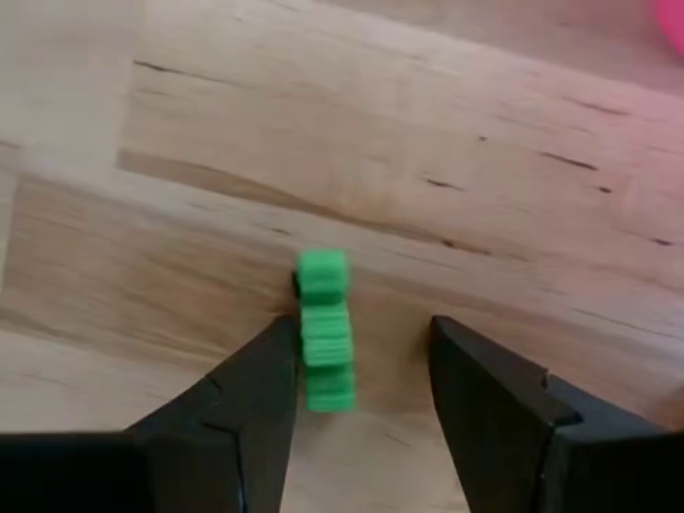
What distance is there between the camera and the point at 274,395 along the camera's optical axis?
75 millimetres

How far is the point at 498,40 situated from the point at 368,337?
2.85 inches

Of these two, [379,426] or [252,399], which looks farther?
[379,426]

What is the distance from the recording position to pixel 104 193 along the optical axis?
0.103 m

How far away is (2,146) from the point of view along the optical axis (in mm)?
100

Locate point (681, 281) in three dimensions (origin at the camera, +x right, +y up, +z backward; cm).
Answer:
(8.0, -0.6, -11.1)

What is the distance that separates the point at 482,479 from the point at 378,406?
36 mm

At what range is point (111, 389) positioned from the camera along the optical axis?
4.26 inches

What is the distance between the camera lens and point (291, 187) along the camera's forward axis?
0.104m

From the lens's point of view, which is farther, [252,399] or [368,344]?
[368,344]

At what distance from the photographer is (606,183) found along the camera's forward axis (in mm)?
107

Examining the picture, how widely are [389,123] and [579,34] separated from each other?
46mm

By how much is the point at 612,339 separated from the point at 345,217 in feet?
0.229

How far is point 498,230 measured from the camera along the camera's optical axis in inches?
4.23

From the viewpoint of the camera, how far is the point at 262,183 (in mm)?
104

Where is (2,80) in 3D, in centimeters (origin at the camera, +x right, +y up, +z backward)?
(-7.6, 3.9, -9.9)

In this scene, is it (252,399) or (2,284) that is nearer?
(252,399)

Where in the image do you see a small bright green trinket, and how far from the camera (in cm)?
(324, 328), 10.1 cm
